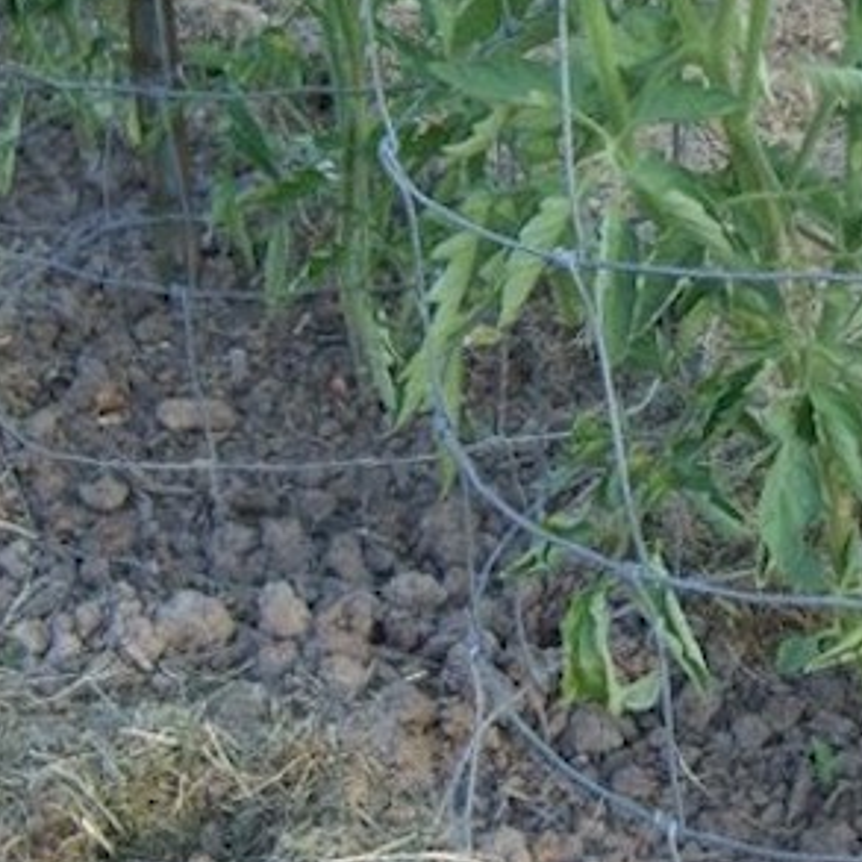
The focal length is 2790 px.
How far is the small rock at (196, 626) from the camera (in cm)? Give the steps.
Opposite edges: (155, 624), (236, 624)
True span ≈ 8.0 cm
Span in pixels = 236 - 155 = 81 px
Depth = focal length × true span / span in pixels = 2790 × 8.0 / 81 = 275.6 cm
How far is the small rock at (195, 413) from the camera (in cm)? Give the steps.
Opposite edges: (156, 415), (235, 415)
True span ≈ 9.1 cm
Span in pixels = 235 - 156 = 79 px
Depth = focal length × true span / span in pixels = 2790 × 9.1 / 79 = 321.4 cm
